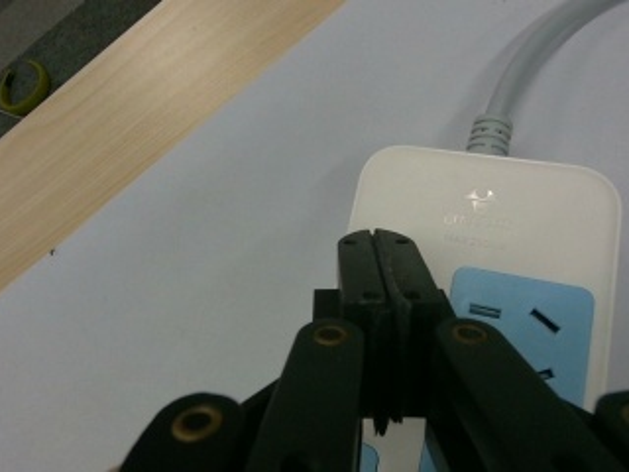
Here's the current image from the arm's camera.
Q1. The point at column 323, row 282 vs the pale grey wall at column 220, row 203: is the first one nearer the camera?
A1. I don't see the pale grey wall anywhere in the frame.

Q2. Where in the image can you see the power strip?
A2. column 500, row 207

